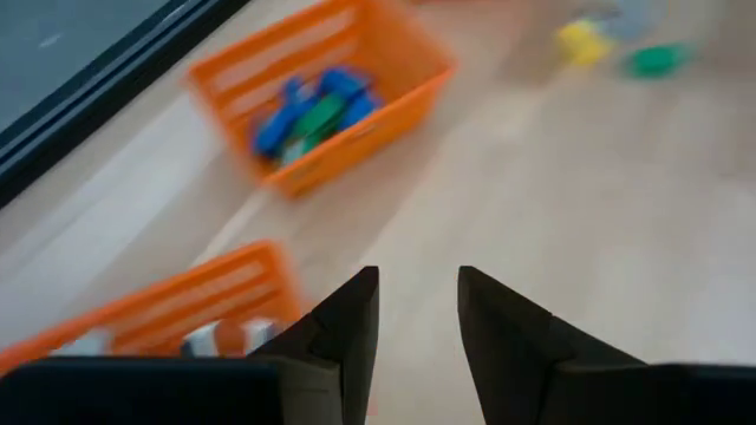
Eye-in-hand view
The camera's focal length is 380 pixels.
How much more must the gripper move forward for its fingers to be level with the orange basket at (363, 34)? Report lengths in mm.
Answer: 250 mm.
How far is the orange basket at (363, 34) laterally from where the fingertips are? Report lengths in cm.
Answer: Left: 2.6 cm.
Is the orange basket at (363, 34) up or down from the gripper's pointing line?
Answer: Up.
